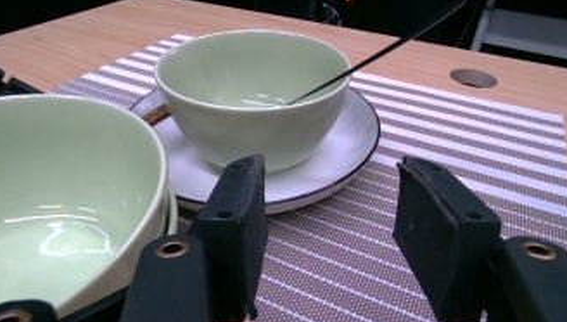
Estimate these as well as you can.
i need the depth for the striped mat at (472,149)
11.5 in.
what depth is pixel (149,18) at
It's roughly 21.9 in from the lens.
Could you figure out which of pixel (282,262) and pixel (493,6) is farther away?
Pixel (493,6).
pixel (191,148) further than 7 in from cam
Yep.
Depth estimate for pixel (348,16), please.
Somewhere near 76.7 in.
